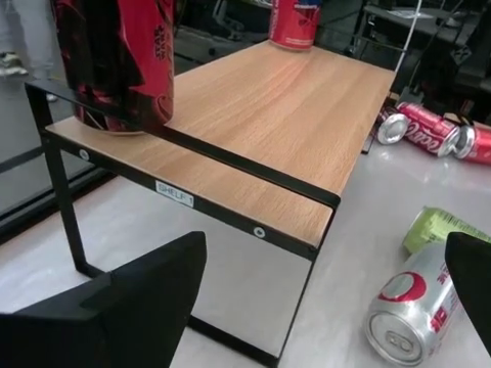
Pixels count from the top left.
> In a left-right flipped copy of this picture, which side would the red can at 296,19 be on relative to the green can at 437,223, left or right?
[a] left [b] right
[b] right
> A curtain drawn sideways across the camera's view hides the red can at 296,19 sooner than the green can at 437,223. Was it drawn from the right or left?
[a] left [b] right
[a] left
